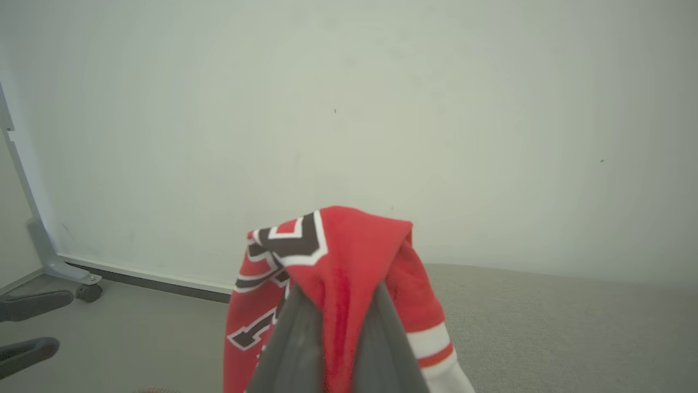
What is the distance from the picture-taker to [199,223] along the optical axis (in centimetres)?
69.9

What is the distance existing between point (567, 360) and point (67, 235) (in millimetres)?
1254

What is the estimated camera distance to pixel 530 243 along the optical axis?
58.4 centimetres

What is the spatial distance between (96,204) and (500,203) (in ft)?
3.498

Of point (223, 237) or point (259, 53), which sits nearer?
point (259, 53)

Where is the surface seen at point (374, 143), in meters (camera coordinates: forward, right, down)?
(0.558, 0.054, -0.156)

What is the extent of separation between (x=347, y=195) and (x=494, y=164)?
1.034ft

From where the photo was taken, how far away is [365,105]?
0.532 metres

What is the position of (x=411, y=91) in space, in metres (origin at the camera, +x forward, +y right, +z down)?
(0.510, 0.121, -0.244)

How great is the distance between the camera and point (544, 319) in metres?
0.363

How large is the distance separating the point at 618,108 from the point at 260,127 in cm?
70.6

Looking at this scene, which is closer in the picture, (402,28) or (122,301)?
(402,28)

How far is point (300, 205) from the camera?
637 millimetres

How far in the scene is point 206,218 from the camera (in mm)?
690

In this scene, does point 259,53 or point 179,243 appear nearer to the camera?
point 259,53

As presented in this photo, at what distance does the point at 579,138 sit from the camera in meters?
0.491

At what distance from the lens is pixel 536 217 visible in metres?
0.562
